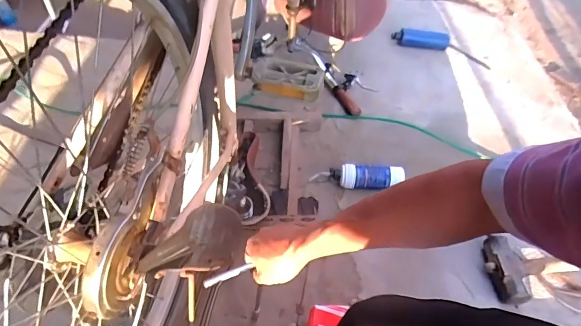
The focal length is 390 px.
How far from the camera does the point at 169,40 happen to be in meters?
0.475

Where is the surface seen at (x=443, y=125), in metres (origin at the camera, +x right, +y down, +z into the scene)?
(0.473, -0.114, 1.188)

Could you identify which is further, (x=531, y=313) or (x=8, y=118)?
(x=8, y=118)

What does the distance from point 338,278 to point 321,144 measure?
1.316 ft

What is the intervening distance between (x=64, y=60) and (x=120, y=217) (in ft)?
3.975

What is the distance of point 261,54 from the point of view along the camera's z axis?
139.0 cm

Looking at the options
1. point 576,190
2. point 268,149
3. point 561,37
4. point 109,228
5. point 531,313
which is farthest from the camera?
point 561,37

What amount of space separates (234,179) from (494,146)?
0.811 m

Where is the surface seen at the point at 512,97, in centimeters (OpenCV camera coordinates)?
(78.3, -23.0, 135.8)

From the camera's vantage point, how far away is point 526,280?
799 mm

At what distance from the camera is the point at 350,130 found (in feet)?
3.785

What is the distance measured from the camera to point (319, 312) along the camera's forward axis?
2.425ft

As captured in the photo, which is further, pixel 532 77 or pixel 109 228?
pixel 532 77

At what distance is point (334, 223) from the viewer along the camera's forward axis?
0.483 metres

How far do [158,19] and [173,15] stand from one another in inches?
0.91

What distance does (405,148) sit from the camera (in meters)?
1.144

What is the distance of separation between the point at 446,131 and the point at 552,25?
3.531 feet

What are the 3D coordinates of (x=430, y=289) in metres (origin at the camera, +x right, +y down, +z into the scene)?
(0.317, 0.287, 0.873)

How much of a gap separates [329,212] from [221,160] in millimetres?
393

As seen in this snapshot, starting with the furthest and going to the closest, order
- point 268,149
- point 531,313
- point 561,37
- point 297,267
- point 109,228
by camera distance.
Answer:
point 561,37 > point 268,149 > point 531,313 > point 297,267 > point 109,228

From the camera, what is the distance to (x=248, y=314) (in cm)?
79.9

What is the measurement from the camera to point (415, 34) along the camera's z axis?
145.3cm

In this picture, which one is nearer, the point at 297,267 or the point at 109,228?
the point at 109,228
